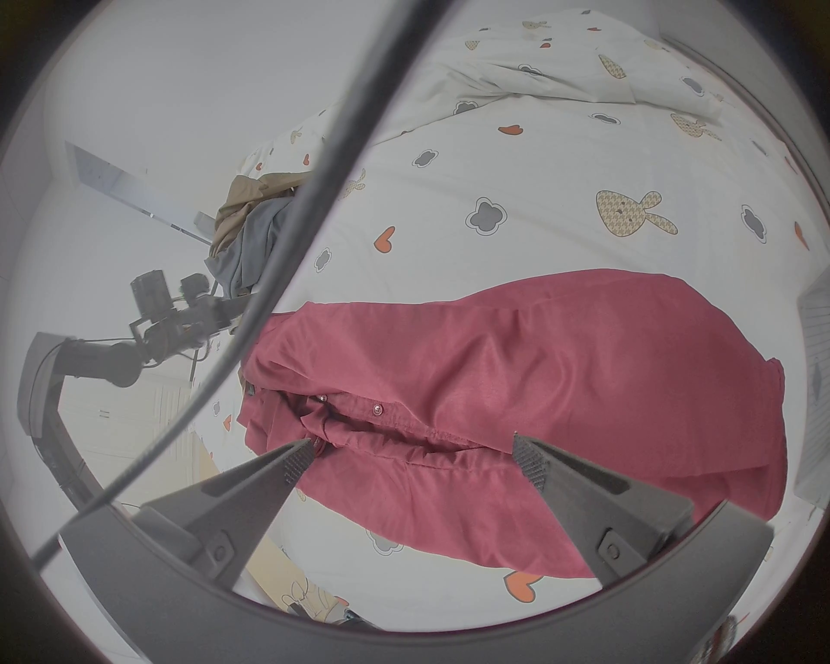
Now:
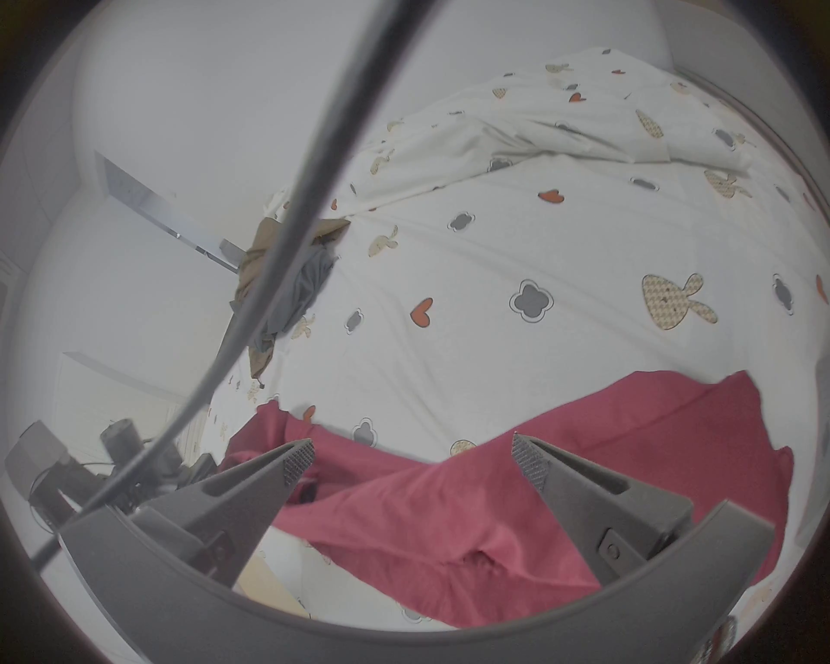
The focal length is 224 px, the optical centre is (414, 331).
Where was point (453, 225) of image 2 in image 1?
[417, 162]
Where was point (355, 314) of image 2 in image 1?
[324, 253]
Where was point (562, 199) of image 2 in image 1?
[521, 131]
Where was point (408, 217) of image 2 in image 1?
[376, 160]
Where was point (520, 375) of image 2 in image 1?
[474, 282]
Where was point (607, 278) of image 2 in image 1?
[560, 193]
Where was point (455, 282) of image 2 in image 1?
[416, 209]
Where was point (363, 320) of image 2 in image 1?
[331, 257]
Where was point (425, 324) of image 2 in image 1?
[387, 250]
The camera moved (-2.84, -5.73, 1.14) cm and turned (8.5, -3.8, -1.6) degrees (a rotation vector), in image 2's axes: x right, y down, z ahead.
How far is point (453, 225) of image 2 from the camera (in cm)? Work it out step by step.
In image 1: (417, 162)
Lens distortion: too large to triangulate
Depth: about 34.2 cm
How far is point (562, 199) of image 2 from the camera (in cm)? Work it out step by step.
In image 1: (521, 131)
Lens distortion: too large to triangulate
Depth: about 24.2 cm
